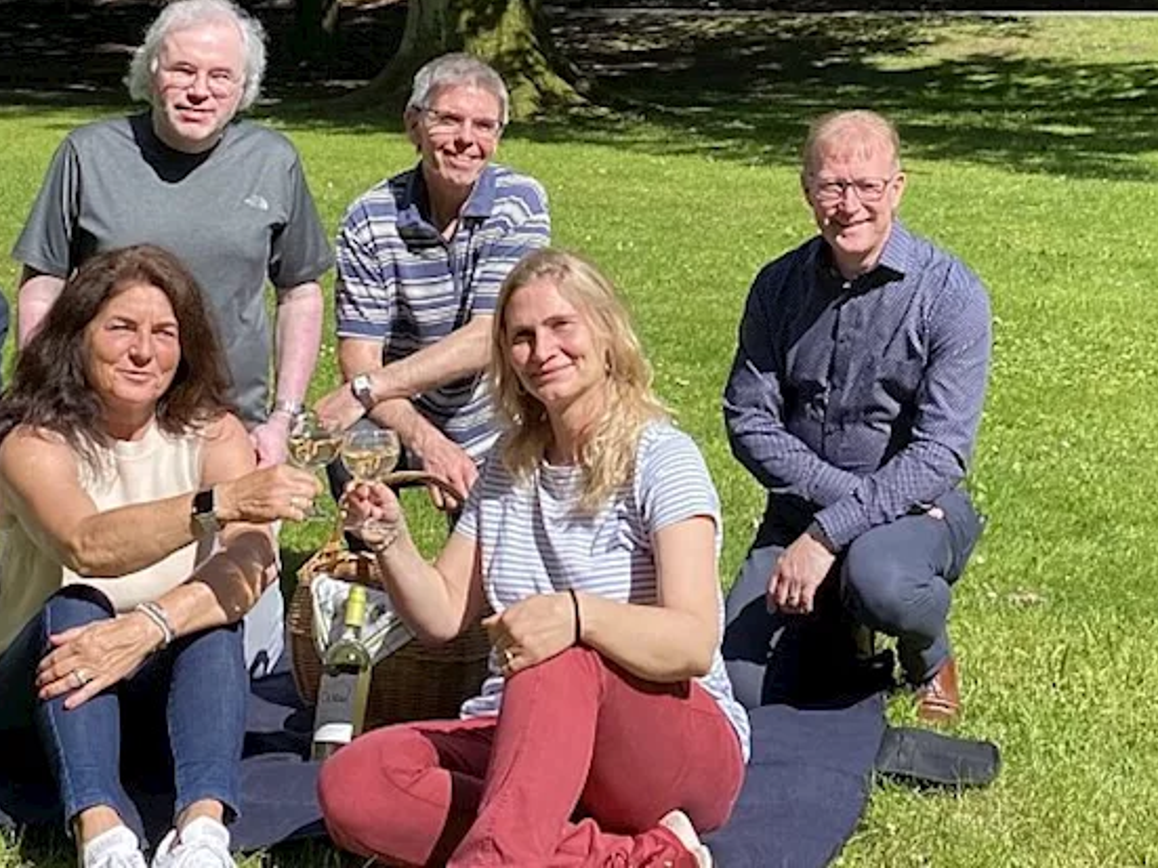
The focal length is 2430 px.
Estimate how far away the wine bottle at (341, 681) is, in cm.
466.8
